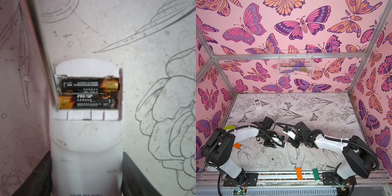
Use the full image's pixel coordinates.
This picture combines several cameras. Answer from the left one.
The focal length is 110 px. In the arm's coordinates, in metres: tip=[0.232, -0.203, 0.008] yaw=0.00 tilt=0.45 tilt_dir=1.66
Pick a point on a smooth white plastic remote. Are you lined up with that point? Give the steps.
Smooth white plastic remote: pixel (87, 144)
Going straight down, the gripper lands at: (85, 159)
Error right in the image ≈ 0.002 m
Error up in the image ≈ 0.020 m
Image right, in the arm's axes = (cos(yaw), sin(yaw)) = (cos(0.00), sin(0.00)) = (1.000, 0.000)
Image up, in the arm's axes = (-sin(yaw), cos(yaw)) = (0.000, 1.000)
Move = error right * image right + error up * image up = 0.002 * (1.000, 0.000) + 0.020 * (0.000, 1.000) = (0.002, 0.020) m
Goal = tip + move = (0.232, -0.203) + (0.002, 0.020) = (0.234, -0.183) m
Length of the move = sqrt(0.002^2 + 0.020^2) = 0.02010 m
Lined up (within 0.02 m)? 0.02010 >= 0.02, so no
